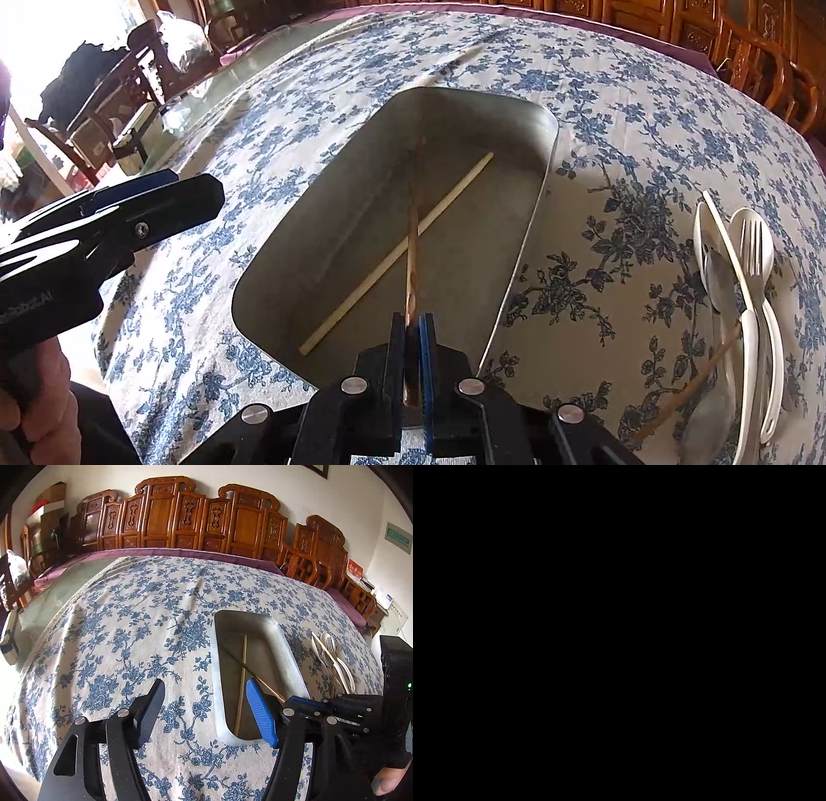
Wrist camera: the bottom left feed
Out of point 231,690 and the flowered cloth at 123,630, closest to the camera is point 231,690.
Out of point 208,533 and point 278,697, closest to the camera is point 278,697.
Out of point 147,677 and point 241,529, closest to the camera is point 147,677.
Out of point 179,775 and point 213,506, closest to the camera is point 179,775.
Going straight from the flowered cloth at 123,630 to point 278,697 covers 29.8 cm.
